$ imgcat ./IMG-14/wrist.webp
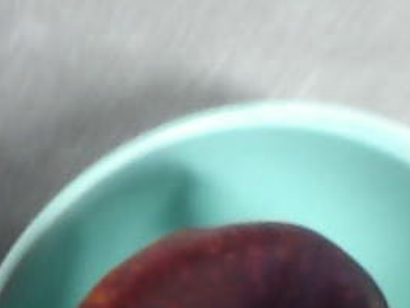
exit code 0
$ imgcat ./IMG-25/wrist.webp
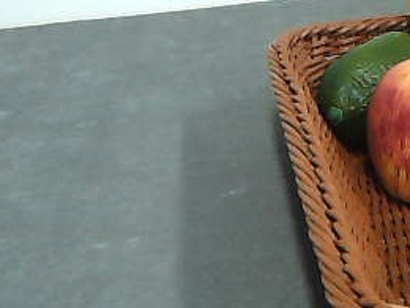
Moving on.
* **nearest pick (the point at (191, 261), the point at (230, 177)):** the point at (191, 261)
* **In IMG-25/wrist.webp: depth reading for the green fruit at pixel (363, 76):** 0.388 metres
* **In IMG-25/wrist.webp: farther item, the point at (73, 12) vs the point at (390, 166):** the point at (73, 12)
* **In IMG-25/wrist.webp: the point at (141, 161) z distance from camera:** 0.453 metres
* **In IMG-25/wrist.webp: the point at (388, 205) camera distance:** 0.356 metres
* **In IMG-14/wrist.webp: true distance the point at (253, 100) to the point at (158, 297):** 0.107 metres
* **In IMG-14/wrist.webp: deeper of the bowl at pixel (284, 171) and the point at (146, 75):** the point at (146, 75)
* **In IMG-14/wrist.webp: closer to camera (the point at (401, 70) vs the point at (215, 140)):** the point at (215, 140)
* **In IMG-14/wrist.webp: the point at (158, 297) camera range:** 0.103 metres
